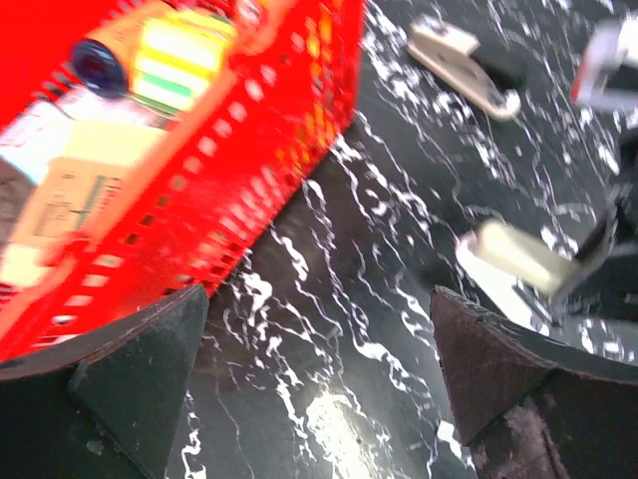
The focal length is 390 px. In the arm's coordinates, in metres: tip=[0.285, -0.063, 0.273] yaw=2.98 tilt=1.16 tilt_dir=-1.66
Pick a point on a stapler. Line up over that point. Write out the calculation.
Stapler: at (477, 67)
Going straight down, the gripper lands at: (359, 336)
Gap right in the image ≈ 0.134 m
Gap up in the image ≈ 0.274 m
Image right, in the arm's axes = (cos(yaw), sin(yaw)) = (cos(2.98), sin(2.98)) = (-0.987, 0.161)
Image up, in the arm's axes = (-sin(yaw), cos(yaw)) = (-0.161, -0.987)
Move = gap right × image right + gap up × image up = 0.134 × (-0.987, 0.161) + 0.274 × (-0.161, -0.987) = (-0.176, -0.249) m
Goal = tip + move = (0.285, -0.063) + (-0.176, -0.249) = (0.109, -0.312) m
Distance to move = √((-0.176)² + (-0.249)²) = 0.305 m
Lined up already (within 0.02 m)? 0.305 ≥ 0.02, so no
